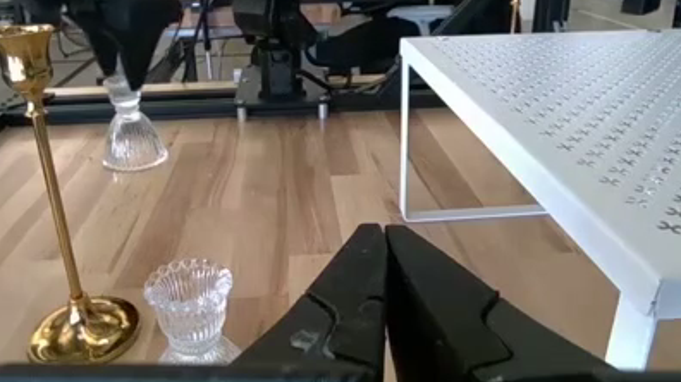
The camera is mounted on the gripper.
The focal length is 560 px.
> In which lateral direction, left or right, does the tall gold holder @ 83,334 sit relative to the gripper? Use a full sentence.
The lateral correction needed for the tall gold holder @ 83,334 is to the left.
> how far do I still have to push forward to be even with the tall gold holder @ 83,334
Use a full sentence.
The tall gold holder @ 83,334 lies ahead of the gripper tips, along the gripper axis, by 7.3in.
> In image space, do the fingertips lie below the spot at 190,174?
Yes.
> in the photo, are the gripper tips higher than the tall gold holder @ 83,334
Yes.
